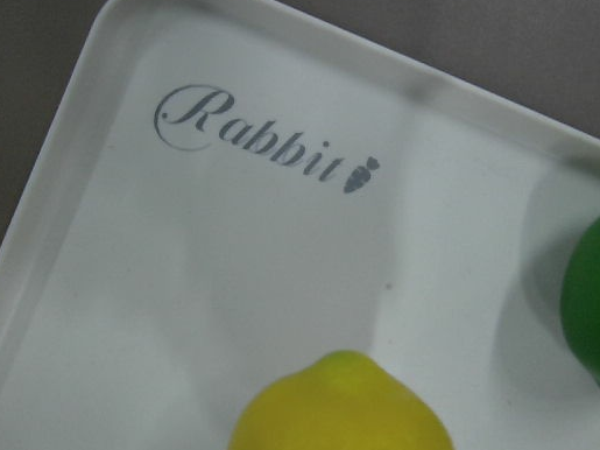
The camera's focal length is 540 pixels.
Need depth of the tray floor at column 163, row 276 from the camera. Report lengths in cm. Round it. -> Depth: 21 cm.
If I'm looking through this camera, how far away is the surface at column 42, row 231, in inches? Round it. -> I'd estimate 8 in.
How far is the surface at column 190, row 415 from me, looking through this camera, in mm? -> Depth: 213 mm.
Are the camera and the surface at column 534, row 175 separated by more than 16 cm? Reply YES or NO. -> YES
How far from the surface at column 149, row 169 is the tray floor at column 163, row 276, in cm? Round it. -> Roughly 4 cm.
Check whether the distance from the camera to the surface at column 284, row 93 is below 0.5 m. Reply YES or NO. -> YES
